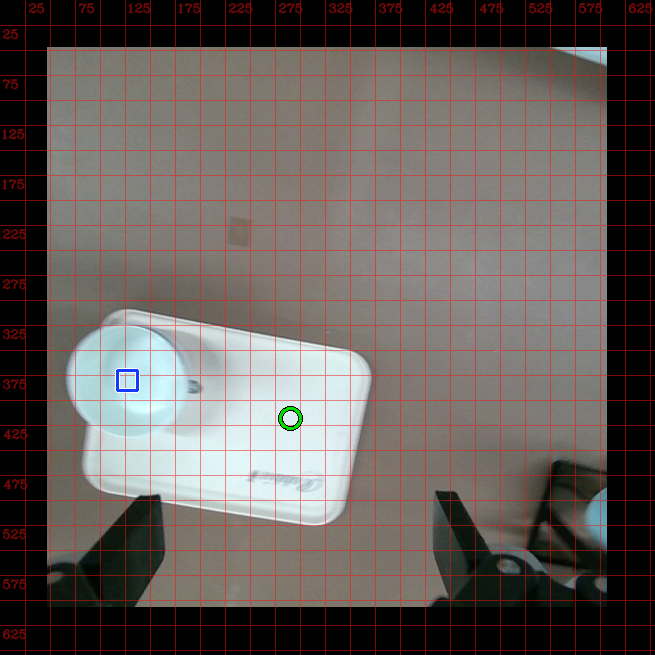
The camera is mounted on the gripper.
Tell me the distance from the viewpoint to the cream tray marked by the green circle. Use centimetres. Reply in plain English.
The image puts the cream tray marked by the green circle at a depth of 53.8 cm.

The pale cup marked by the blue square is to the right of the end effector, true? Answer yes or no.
no

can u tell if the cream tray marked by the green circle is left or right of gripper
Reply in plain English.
Relative to the end effector, the cream tray marked by the green circle falls on the left.

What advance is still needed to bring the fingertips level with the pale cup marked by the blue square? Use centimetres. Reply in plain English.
Along the gripper's pointing direction, the pale cup marked by the blue square lies ahead of the fingertips by 34.1 cm.

